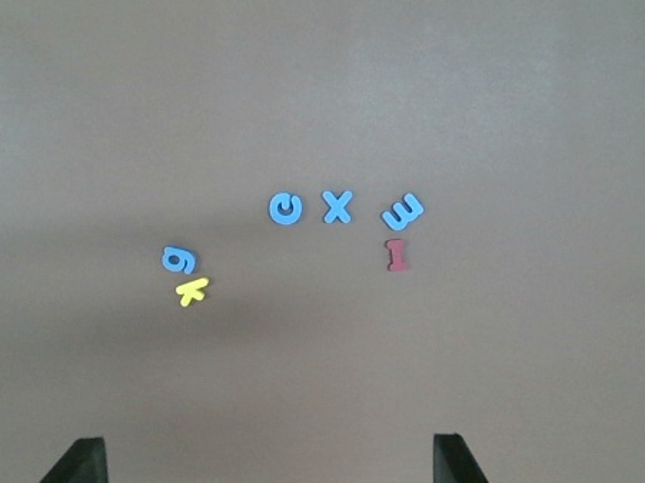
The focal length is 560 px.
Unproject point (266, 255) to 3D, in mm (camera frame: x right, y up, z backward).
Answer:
(-57, -14, -559)

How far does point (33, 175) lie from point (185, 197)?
6.09 inches

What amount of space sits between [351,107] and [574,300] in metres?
0.30

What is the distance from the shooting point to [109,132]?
538 mm

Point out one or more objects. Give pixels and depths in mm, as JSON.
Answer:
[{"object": "blue letters", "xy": [338, 205], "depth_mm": 548}]

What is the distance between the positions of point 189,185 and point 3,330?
0.26 metres

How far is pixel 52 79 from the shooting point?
530 millimetres

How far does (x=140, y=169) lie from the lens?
1.786ft

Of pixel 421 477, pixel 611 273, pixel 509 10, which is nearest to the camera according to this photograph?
pixel 509 10

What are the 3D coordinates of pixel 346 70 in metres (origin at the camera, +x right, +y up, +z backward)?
(0.023, 0.163, -0.529)

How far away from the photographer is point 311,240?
0.56 metres

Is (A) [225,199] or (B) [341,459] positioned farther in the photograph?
(B) [341,459]

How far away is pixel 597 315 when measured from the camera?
1.859 ft

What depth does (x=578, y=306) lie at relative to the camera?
1.854 feet

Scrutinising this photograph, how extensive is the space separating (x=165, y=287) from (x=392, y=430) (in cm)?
28.2

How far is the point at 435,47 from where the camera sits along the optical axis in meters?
0.53

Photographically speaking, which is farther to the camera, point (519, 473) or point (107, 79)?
point (519, 473)

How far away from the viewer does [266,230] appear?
1.820 ft
